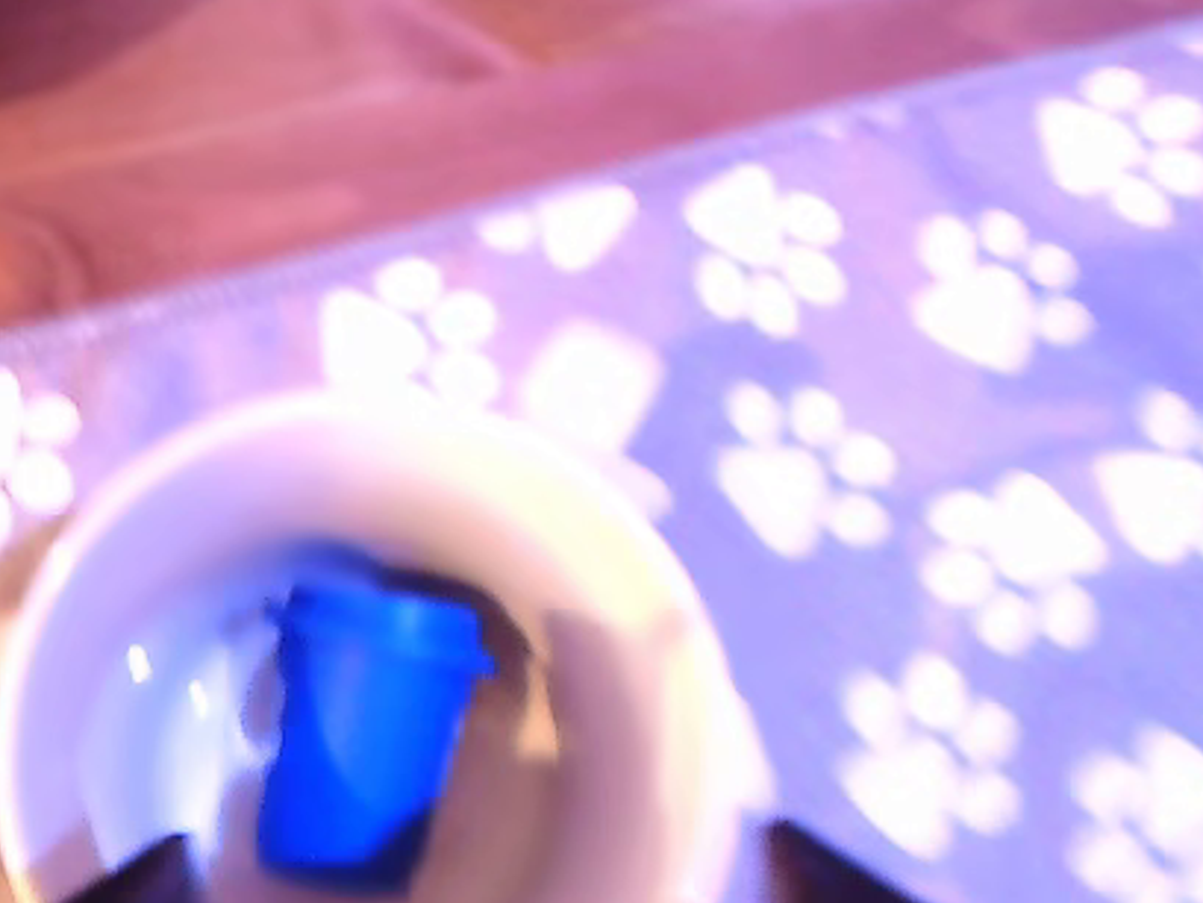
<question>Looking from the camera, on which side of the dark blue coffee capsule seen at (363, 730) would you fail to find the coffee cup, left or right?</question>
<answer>Left.</answer>
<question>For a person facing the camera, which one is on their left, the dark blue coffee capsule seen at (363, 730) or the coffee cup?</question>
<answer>The coffee cup.</answer>
